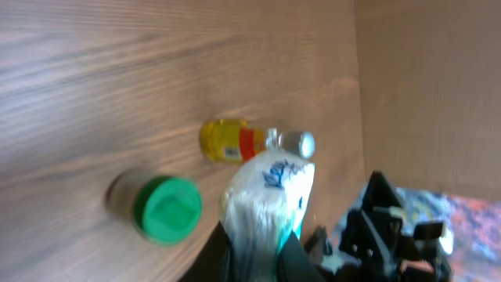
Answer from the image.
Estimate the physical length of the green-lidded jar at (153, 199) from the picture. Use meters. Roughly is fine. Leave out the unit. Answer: 0.11
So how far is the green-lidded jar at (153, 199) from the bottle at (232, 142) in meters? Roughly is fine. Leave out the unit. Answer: 0.13
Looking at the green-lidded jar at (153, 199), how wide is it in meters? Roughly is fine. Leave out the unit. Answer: 0.06
